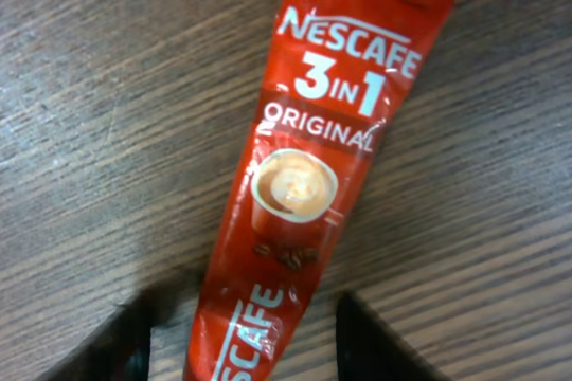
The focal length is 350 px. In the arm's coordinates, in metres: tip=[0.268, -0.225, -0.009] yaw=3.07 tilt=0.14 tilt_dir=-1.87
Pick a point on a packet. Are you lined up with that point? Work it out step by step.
Packet: pixel (351, 43)
Going straight down, the gripper lands at: (248, 313)
Gap right in the image ≈ 0.019 m
Gap up in the image ≈ 0.069 m
Image right, in the arm's axes = (cos(yaw), sin(yaw)) = (cos(3.07), sin(3.07)) = (-0.997, 0.072)
Image up, in the arm's axes = (-sin(yaw), cos(yaw)) = (-0.072, -0.997)
Move = gap right × image right + gap up × image up = 0.019 × (-0.997, 0.072) + 0.069 × (-0.072, -0.997) = (-0.024, -0.067) m
New position = tip + move = (0.268, -0.225) + (-0.024, -0.067) = (0.244, -0.292) m
Length of the move = √((-0.024)² + (-0.067)²) = 0.071 m
Lined up (within 0.02 m)? 0.071 ≥ 0.02, so no
